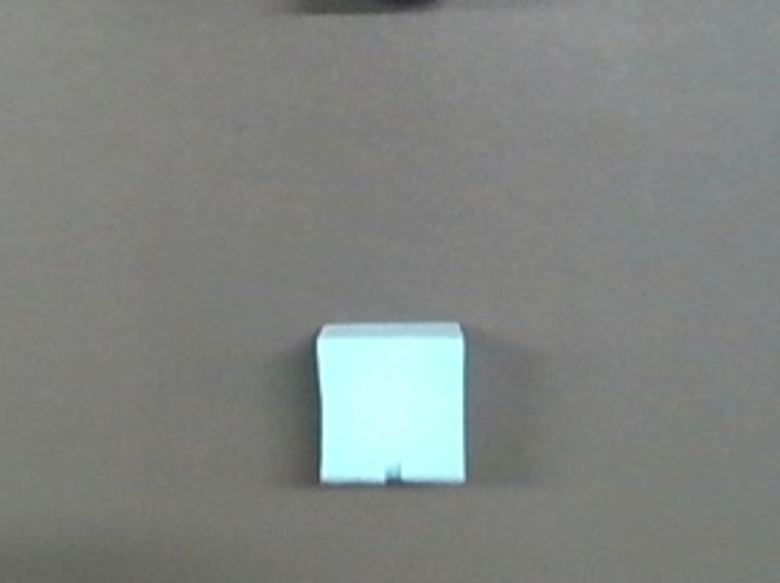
### check: width of the blue block located at [391, 374] < 3 centimetres? Write 1 for yes and 0 for no.
0

### How far away from the viewer does the blue block located at [391, 374] sit?
47.7 centimetres

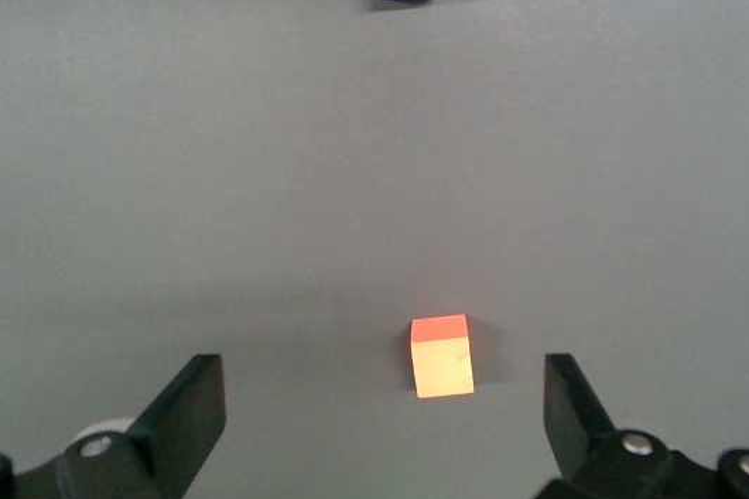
### check: width of the orange block < 3.2 centimetres? Write 1 for yes and 0 for no.
0

### How far away from the viewer does the orange block sit?
56.8 centimetres

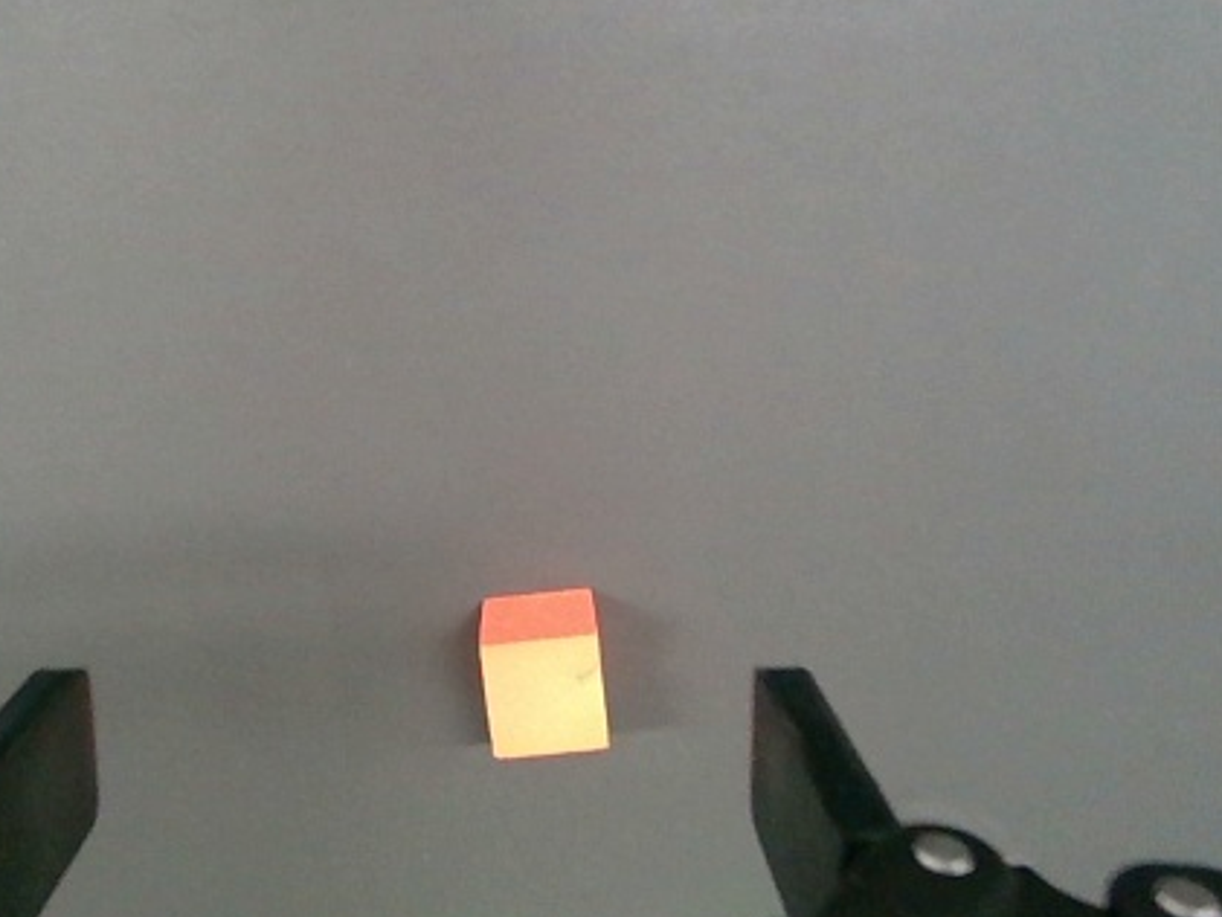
### How far away from the viewer does the orange block sit?
56.9 centimetres

